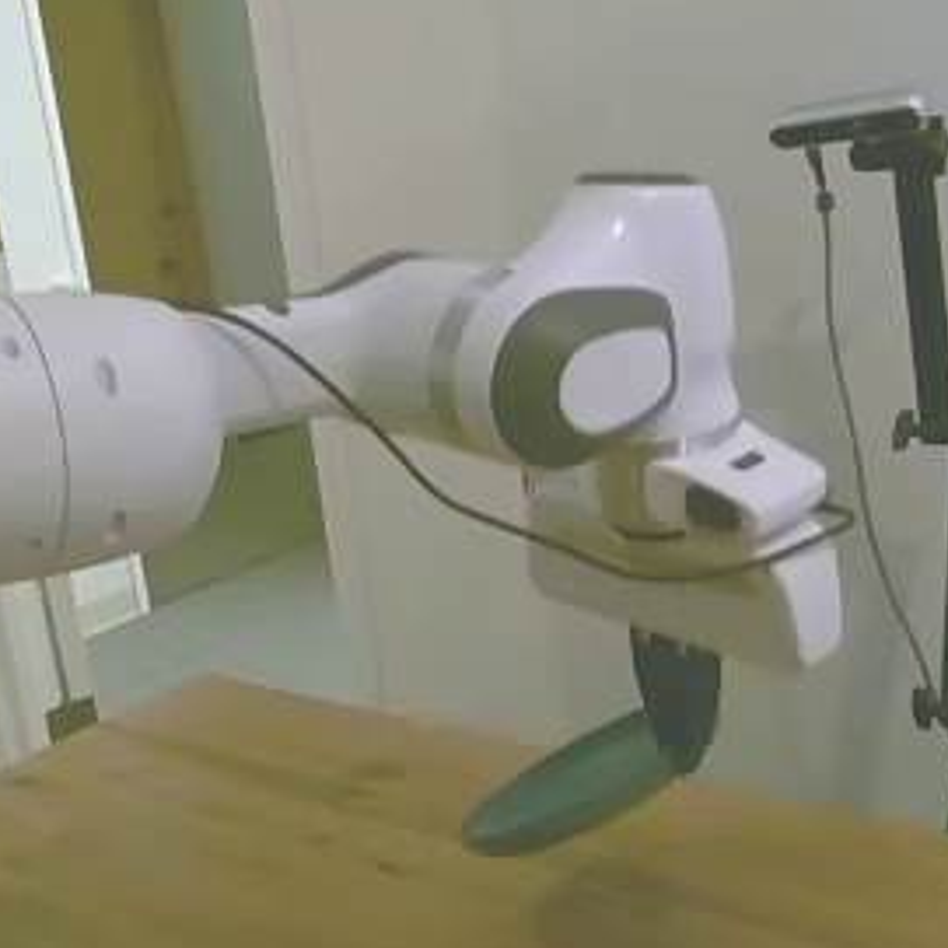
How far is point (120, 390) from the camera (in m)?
0.498
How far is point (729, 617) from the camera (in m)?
0.734
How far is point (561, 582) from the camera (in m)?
0.826
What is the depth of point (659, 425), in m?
0.702
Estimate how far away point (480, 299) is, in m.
0.654
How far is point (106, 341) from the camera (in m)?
0.503
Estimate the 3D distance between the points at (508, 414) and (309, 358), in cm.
11.6
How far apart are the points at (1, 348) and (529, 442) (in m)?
0.254
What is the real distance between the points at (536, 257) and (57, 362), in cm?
26.3
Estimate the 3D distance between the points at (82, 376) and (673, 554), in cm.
37.6
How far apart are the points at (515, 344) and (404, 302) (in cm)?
9.0
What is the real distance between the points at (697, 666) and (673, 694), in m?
0.031
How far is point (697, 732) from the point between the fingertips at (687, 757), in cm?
2.7
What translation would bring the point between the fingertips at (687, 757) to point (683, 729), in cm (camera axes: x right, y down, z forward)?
-0.7, -2.0, -2.3
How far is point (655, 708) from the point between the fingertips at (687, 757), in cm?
3.9
